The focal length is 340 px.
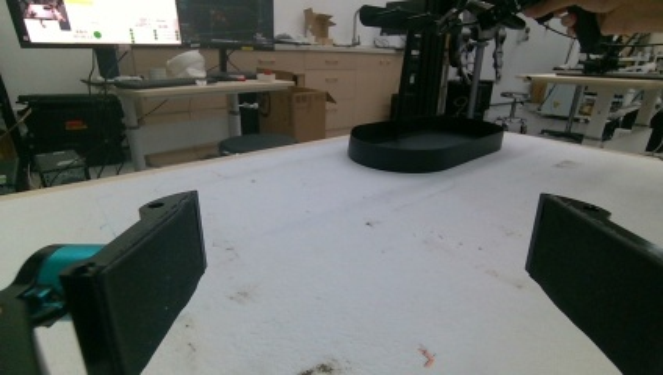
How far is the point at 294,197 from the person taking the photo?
1.118ft

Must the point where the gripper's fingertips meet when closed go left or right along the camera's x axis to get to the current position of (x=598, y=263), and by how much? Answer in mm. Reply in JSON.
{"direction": "right", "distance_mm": 48}

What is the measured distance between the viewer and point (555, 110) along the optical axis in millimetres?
4056

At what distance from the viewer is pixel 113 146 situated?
7.603ft

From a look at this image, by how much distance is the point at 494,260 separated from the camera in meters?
0.242

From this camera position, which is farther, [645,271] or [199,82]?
[199,82]

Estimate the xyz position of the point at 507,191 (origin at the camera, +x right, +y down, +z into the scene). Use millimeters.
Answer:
(191, 4, 368)

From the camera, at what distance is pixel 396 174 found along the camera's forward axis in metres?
0.415

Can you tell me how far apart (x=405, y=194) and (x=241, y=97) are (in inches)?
90.29

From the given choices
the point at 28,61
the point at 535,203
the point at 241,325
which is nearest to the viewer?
the point at 241,325

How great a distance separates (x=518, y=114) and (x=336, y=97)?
259.3cm

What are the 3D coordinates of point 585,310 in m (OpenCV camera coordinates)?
(0.057, 0.027, 0.075)

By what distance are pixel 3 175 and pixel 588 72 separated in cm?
296.9

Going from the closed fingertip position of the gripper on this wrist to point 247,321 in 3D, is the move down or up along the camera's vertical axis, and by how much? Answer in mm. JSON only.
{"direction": "down", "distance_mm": 65}

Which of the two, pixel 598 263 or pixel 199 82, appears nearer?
pixel 598 263

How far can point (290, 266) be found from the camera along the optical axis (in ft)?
0.755

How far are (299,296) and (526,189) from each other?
0.983 feet

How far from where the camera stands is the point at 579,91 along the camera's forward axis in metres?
3.594

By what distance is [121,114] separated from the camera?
2.278 meters

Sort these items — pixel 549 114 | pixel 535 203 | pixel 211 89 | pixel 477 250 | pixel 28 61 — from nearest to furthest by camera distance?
pixel 477 250 < pixel 535 203 < pixel 211 89 < pixel 28 61 < pixel 549 114

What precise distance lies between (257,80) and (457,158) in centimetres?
154.0

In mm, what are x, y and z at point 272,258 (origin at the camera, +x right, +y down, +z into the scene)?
(-41, 50, 239)

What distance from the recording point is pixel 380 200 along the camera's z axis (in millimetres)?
337

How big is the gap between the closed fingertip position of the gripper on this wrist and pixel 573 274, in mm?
60

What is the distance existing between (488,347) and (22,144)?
2823 mm

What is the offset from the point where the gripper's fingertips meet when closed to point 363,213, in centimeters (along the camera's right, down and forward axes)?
(1.9, 1.6, 19.7)

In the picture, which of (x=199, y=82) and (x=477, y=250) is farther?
(x=199, y=82)
